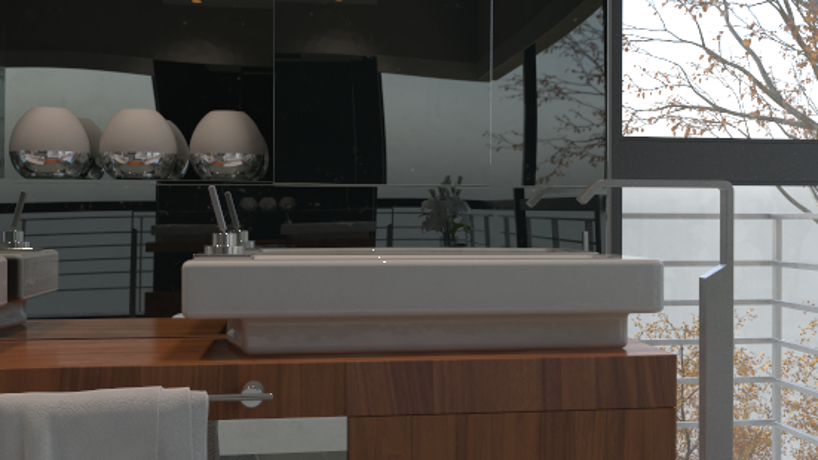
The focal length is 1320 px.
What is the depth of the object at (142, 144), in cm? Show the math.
Edges: (99, 144), (176, 144)
Real size ≈ 14.2 cm
Size in the image = 176 - 99 = 77 px
Distance from the camera = focal length × real size / size in the image = 1320 × 14.2 / 77 = 243.4 cm
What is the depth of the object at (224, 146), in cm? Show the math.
Edges: (189, 147), (267, 147)
Real size ≈ 14.6 cm
Size in the image = 267 - 189 = 78 px
Distance from the camera = focal length × real size / size in the image = 1320 × 14.6 / 78 = 247.1 cm
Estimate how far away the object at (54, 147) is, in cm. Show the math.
Edges: (8, 144), (89, 144)
Real size ≈ 14.8 cm
Size in the image = 89 - 8 = 81 px
Distance from the camera = focal length × real size / size in the image = 1320 × 14.8 / 81 = 241.2 cm
